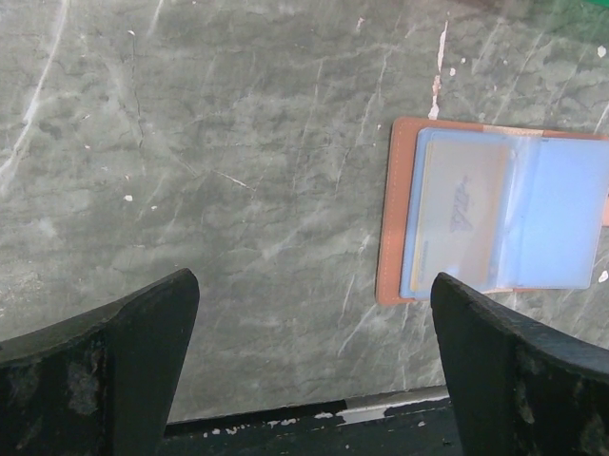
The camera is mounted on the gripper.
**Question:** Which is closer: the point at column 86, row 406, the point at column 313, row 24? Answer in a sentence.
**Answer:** Between the point at column 313, row 24 and the point at column 86, row 406, the nearer to the camera turns out to be the point at column 86, row 406.

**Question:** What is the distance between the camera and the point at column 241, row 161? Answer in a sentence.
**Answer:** The camera sees the point at column 241, row 161 at a depth of 19.6 centimetres.

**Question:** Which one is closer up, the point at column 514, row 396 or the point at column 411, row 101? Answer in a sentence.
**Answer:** Between the point at column 411, row 101 and the point at column 514, row 396, the nearer to the camera turns out to be the point at column 514, row 396.

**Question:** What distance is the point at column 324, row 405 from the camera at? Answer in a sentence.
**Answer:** The camera sees the point at column 324, row 405 at a depth of 24.7 centimetres.

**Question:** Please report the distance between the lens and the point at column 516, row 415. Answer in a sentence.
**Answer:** In this image, the depth of the point at column 516, row 415 is roughly 7.9 centimetres.

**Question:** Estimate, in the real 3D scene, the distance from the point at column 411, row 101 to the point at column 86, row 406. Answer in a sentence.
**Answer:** The segment joining the point at column 411, row 101 and the point at column 86, row 406 has a length of 19.4 centimetres.

